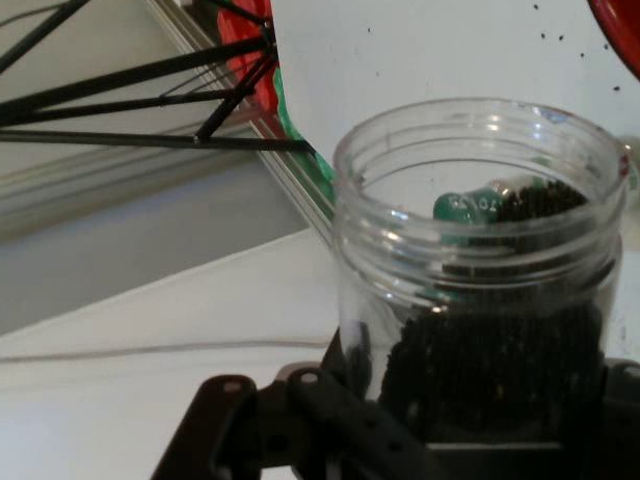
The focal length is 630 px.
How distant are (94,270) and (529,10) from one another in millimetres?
771

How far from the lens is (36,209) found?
1.038m

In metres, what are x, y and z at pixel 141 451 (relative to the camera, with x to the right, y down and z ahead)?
(-0.196, 0.234, 0.703)

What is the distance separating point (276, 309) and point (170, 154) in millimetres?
406

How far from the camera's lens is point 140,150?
108.6 cm

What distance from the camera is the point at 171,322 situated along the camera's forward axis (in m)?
0.848

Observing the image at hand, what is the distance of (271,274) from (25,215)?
43.9 centimetres

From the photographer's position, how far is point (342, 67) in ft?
1.992

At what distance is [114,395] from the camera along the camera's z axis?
0.765 metres

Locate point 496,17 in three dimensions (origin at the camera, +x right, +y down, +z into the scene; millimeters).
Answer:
(103, -131, 371)

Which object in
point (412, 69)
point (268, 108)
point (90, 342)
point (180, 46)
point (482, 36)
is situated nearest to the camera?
point (482, 36)

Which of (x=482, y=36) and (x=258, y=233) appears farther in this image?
(x=258, y=233)

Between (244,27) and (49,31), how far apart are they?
0.370m

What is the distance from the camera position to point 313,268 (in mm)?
901

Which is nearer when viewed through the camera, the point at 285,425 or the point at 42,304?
the point at 285,425

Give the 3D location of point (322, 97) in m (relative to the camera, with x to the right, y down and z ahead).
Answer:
(0.003, -0.156, 0.682)

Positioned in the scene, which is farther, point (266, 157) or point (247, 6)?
point (266, 157)

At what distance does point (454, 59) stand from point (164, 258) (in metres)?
0.637

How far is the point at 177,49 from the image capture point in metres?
1.592

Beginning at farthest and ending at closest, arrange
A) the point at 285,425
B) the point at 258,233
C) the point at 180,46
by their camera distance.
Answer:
the point at 180,46 → the point at 258,233 → the point at 285,425

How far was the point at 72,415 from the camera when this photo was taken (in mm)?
748

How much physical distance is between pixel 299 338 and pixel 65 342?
1.015ft

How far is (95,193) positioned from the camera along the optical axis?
1065 mm
